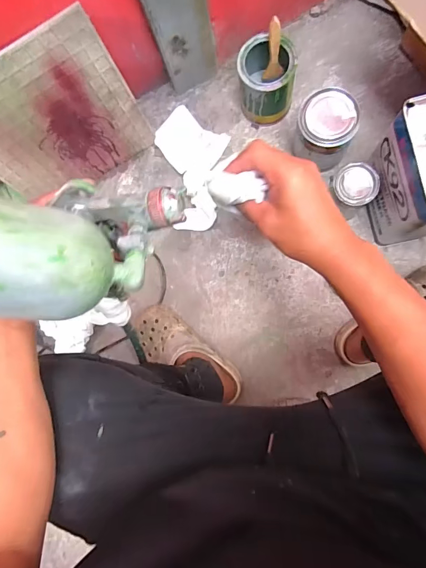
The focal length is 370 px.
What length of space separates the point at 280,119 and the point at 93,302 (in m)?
0.66

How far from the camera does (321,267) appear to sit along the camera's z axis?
31.8 centimetres

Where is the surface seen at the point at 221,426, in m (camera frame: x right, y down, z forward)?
(0.009, 0.150, 0.387)

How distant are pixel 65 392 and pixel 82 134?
1.711 ft

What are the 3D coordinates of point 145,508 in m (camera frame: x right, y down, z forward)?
(-0.058, 0.192, 0.314)

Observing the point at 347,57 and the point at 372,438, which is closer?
the point at 372,438

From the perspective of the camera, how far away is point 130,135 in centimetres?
74.3

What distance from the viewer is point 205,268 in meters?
0.77

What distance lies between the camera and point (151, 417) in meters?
0.39

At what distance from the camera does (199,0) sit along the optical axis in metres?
0.58

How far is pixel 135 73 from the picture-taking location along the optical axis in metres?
0.71

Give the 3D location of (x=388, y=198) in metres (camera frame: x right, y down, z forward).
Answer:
(0.289, -0.141, 0.603)

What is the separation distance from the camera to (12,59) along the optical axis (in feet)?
1.76

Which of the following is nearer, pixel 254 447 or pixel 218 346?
pixel 254 447

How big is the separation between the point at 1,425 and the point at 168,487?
15.3 cm

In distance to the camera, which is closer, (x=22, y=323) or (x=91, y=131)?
(x=22, y=323)

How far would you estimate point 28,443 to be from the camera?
0.31 metres

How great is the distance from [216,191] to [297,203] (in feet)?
0.25

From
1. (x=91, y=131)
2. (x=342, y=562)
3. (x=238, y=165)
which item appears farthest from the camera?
(x=91, y=131)

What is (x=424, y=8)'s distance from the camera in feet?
1.62

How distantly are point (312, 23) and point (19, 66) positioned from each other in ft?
1.90

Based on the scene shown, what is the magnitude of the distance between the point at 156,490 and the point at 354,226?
23.96 inches

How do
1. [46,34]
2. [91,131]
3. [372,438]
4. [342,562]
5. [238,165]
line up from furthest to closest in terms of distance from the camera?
[91,131] → [46,34] → [372,438] → [238,165] → [342,562]
